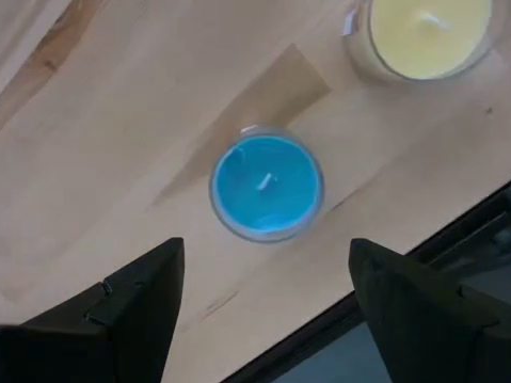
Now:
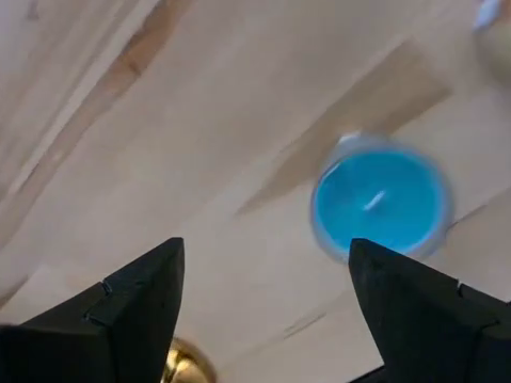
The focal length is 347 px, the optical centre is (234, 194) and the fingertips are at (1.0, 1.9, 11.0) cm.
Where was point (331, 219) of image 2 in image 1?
[231, 200]
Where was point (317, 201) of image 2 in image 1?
[216, 182]
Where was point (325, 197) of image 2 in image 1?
[225, 179]
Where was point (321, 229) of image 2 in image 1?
[222, 209]
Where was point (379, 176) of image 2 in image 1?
[267, 159]
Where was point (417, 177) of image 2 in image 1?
[297, 161]
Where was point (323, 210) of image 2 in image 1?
[223, 191]
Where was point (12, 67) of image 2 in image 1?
out of view
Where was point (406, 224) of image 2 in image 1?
[290, 202]
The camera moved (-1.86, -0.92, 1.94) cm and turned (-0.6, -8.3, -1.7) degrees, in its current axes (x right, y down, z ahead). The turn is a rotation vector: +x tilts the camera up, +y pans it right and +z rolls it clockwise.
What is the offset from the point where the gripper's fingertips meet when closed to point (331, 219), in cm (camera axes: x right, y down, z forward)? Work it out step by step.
In image 1: (231, 200)
Lens distortion: small
With the camera's turn undone = (231, 200) rotated by (0.6, 8.3, 1.7) degrees = (281, 197)
Disparity in x = 281 - 331 = -50 px
Pixels from centre = 281 - 234 = 47 px
Depth = (focal length * move right - pixels from centre * move ahead) / disparity = (347 * (-1.86) - 47 * 1.94) / (-50) = (-645.42 - 91.18) / (-50) = -736.6 / (-50) = 14.7 cm
Right of the camera = (x - centre x) * depth / focal length = (331 - 234) * 14.7 / 347 = 4.1 cm
Down from the camera = (y - centre y) * depth / focal length = (219 - 194) * 14.7 / 347 = 1.1 cm
Offset = (right, down, depth) - fingertips = (4.1, 1.1, 14.7) - (1.0, 1.9, 11.0) = (3.1, -0.8, 3.7) cm
Would the fingertips close on that exact spot? no
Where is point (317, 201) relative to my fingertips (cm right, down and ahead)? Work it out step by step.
In image 1: (216, 182)
Lens distortion: small
With the camera's turn undone = (216, 182) rotated by (0.6, 8.3, 1.7) degrees = (267, 179)
Disparity in x = 267 - 317 = -50 px
Pixels from centre = 267 - 234 = 33 px
Depth = (focal length * move right - pixels from centre * move ahead) / disparity = (347 * (-1.86) - 33 * 1.94) / (-50) = (-645.42 - 64.02) / (-50) = -709.44 / (-50) = 14.2 cm
Right of the camera = (x - centre x) * depth / focal length = (317 - 234) * 14.2 / 347 = 3.4 cm
Down from the camera = (y - centre y) * depth / focal length = (201 - 194) * 14.2 / 347 = 0.3 cm
Offset = (right, down, depth) - fingertips = (3.4, 0.3, 14.2) - (1.0, 1.9, 11.0) = (2.4, -1.6, 3.2) cm
Would the fingertips close on that exact spot? no
